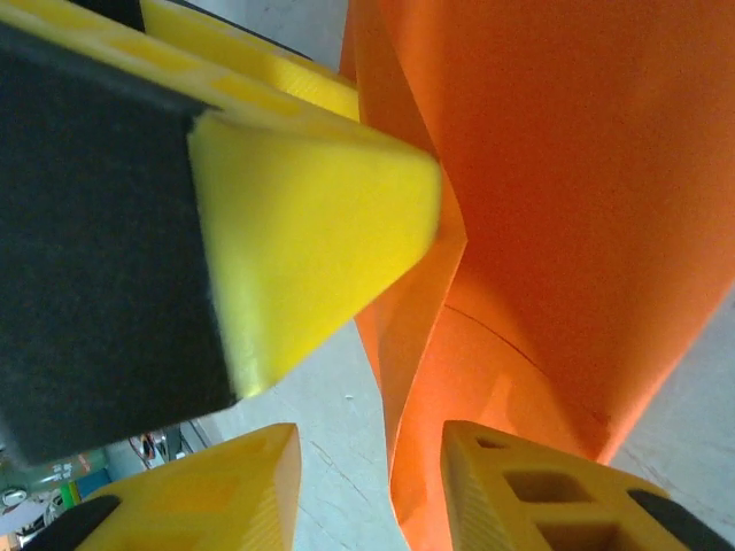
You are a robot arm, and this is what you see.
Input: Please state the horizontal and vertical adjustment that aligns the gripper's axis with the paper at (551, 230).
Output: right 3.3 cm / up 4.4 cm
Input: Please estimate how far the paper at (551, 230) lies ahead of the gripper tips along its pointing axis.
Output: 0.9 cm
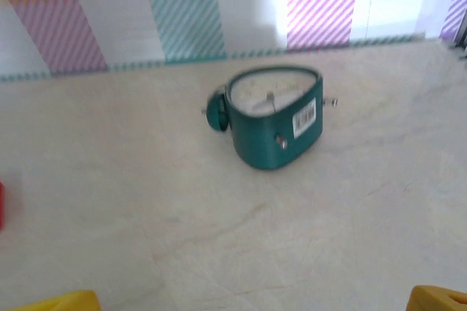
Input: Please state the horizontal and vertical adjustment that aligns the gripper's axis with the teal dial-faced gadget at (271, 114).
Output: right 1.5 cm / up 2.1 cm
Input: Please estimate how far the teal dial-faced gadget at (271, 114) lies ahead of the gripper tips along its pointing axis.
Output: 16.6 cm
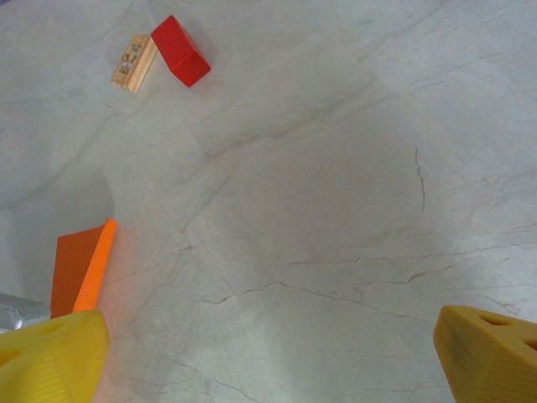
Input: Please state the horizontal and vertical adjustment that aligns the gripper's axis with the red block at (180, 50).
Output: left 8.0 cm / up 6.5 cm
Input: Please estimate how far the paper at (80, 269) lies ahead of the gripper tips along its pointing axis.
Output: 16.7 cm
